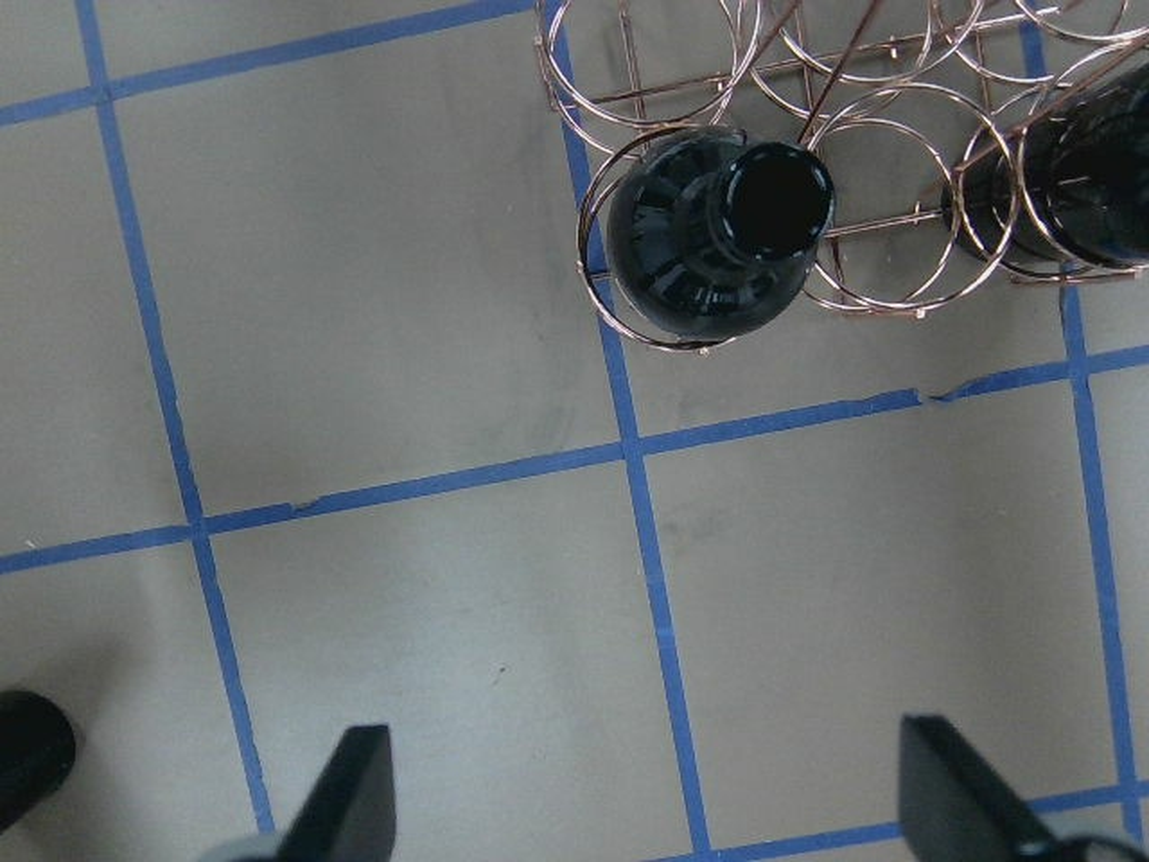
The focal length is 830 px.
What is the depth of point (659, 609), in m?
0.455
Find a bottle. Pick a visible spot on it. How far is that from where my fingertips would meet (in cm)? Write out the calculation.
Where the fingertips would meet: pixel (641, 737), depth ≈ 16.0 cm
Bottle: pixel (720, 216), depth ≈ 18.6 cm
Forward = object depth - fingertip depth = 18.6 - 16.0 = 2.6 cm
Right of the fingertips ≈ 1.9 cm
Down from the fingertips ≈ -10.7 cm
Straight-line distance = sqrt(forward^2 + right^2 + down^2) = sqrt(2.6^2 + 1.9^2 + (-10.7)^2) = 11.2 cm
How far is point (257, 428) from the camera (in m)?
0.454
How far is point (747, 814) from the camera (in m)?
0.465
